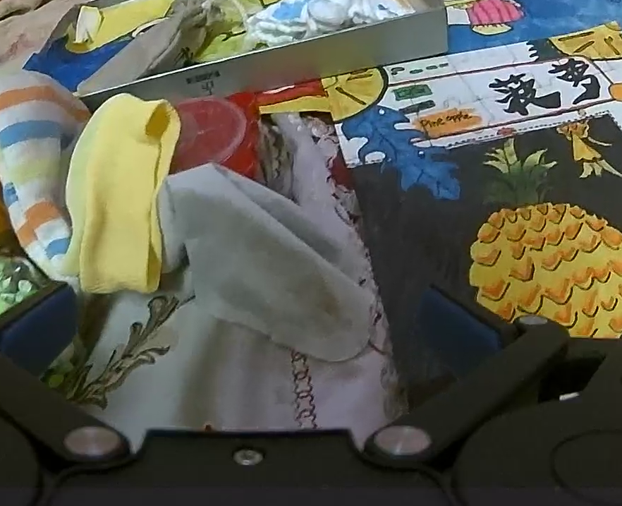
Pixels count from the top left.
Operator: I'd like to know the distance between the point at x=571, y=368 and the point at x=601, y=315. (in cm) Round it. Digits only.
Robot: 19
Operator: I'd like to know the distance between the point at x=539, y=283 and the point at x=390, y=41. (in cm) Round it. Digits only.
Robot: 28
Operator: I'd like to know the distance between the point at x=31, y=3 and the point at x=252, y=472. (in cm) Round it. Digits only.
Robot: 77
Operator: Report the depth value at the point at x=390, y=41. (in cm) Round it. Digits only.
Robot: 45
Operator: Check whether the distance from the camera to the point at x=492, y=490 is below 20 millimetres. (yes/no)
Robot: No
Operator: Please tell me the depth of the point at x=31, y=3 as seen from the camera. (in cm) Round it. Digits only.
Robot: 61
